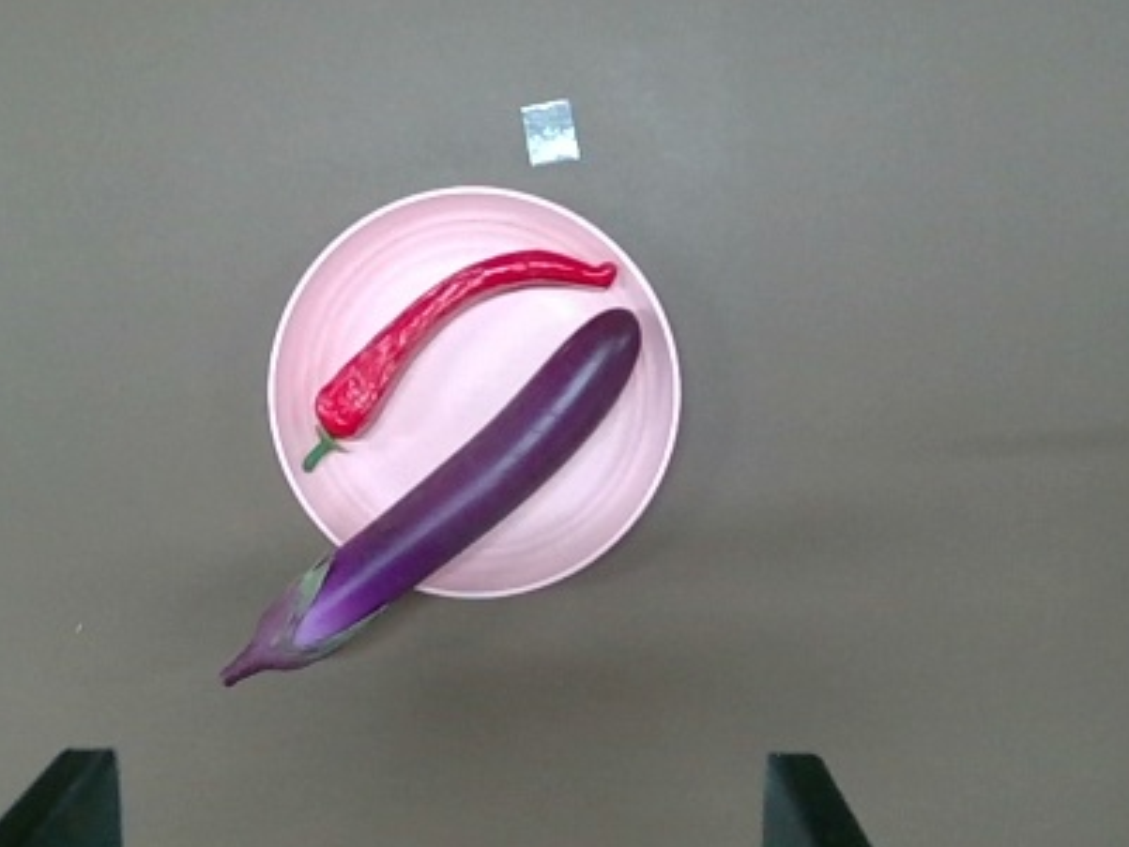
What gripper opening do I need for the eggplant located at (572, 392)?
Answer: 35 millimeters
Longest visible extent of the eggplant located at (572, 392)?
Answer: 229 millimeters
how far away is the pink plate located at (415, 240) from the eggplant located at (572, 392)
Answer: 111 millimeters
